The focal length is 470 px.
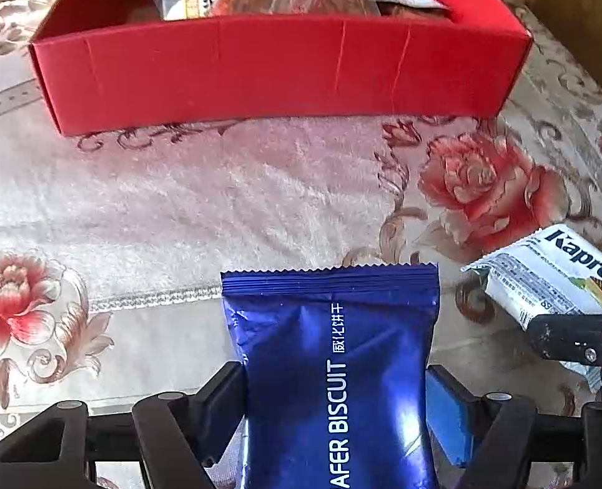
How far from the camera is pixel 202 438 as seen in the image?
10.0 centimetres

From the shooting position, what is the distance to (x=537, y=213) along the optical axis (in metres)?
0.24

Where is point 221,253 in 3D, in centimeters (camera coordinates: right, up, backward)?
(-3.7, -0.4, -21.6)

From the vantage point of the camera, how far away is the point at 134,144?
9.97 inches

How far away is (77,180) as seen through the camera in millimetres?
236

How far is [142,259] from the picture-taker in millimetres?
211

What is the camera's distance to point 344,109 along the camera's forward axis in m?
0.27

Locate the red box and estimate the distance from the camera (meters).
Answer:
(277, 65), 0.233 meters

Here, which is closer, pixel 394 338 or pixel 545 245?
pixel 394 338

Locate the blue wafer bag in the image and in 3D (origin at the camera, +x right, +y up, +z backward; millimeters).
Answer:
(333,378), at (10, -42, -142)

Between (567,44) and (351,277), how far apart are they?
0.51m

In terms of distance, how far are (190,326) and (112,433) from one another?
0.11 meters

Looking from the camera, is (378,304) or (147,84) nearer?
(378,304)

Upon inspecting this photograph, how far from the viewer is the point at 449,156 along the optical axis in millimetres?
263

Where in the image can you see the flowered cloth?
(152, 197)

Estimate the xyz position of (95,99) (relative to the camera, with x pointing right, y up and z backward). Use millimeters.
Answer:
(-116, 82, -236)

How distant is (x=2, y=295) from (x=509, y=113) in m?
0.33

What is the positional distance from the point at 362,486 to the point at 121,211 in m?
0.17

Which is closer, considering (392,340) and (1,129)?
(392,340)

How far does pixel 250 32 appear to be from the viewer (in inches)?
8.43
